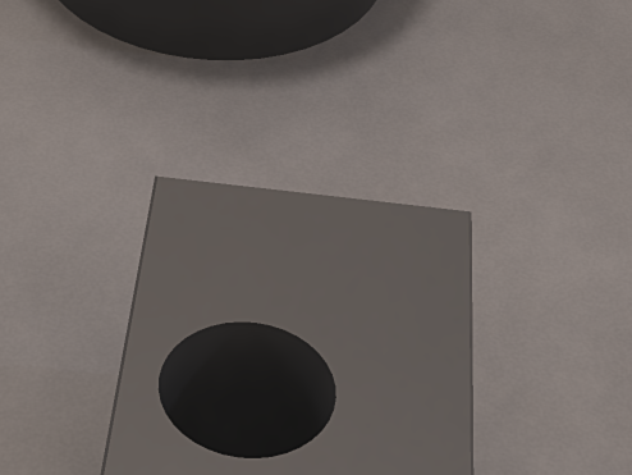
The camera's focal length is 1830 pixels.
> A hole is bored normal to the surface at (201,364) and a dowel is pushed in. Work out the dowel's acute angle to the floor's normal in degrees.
90
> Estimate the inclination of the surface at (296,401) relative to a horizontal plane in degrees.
90
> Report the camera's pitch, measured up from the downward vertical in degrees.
46
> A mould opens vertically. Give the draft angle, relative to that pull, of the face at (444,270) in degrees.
90
